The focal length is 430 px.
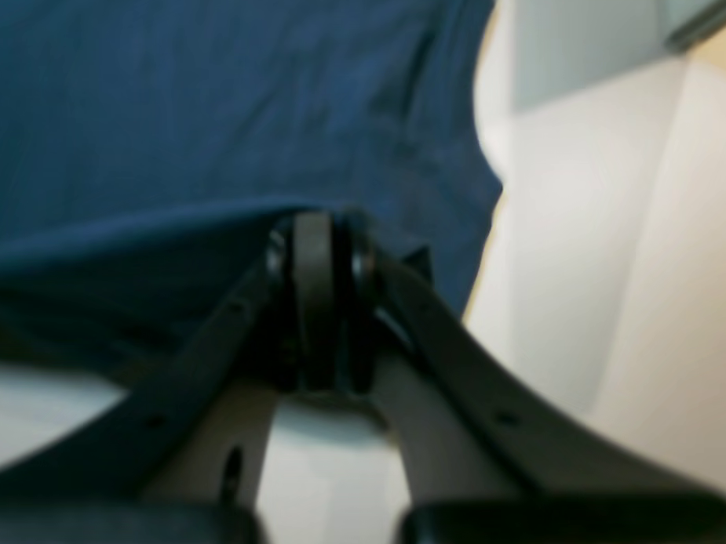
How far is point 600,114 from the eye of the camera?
11.59 inches

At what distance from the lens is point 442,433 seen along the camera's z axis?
67mm

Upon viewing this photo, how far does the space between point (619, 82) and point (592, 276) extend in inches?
5.50

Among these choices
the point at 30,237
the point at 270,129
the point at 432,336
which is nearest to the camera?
the point at 432,336

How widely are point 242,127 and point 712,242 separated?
31.6 centimetres

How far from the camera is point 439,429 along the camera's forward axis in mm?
68

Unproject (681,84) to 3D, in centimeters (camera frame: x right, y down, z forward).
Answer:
(22.7, -13.5, 32.0)

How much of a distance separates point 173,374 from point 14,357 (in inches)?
6.44

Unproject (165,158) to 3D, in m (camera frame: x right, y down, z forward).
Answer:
(-0.095, -0.055, 0.201)

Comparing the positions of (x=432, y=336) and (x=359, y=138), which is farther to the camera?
(x=359, y=138)

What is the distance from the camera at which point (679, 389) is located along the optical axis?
28.0 centimetres

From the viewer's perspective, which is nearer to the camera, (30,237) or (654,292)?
(30,237)

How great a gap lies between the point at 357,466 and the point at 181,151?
0.586 ft

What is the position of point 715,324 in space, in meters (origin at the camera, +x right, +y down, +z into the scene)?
(0.231, 0.035, 0.296)

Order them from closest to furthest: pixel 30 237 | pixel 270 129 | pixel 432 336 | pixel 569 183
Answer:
pixel 432 336
pixel 30 237
pixel 270 129
pixel 569 183

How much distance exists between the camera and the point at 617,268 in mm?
280

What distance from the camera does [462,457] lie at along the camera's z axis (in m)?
0.061

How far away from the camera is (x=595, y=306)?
0.271 meters

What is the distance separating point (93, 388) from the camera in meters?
0.175

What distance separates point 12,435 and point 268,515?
0.119 m

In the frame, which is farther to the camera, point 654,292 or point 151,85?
point 654,292

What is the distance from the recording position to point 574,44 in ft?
0.975

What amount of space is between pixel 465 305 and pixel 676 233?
0.569ft
